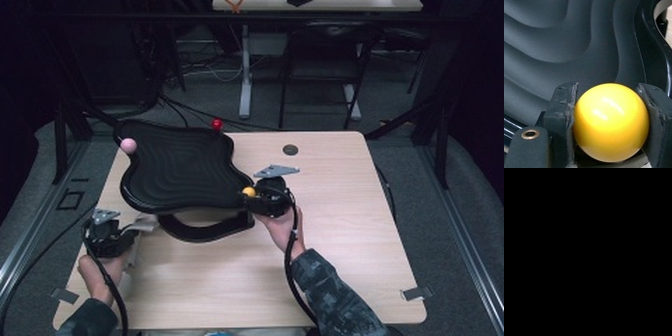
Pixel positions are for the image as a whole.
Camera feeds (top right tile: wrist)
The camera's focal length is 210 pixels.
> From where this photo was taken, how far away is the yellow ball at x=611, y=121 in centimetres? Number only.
8.0
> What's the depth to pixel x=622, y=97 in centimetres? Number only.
8.6
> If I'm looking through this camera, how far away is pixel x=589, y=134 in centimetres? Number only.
8.2
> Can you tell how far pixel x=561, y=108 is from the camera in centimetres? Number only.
7.8
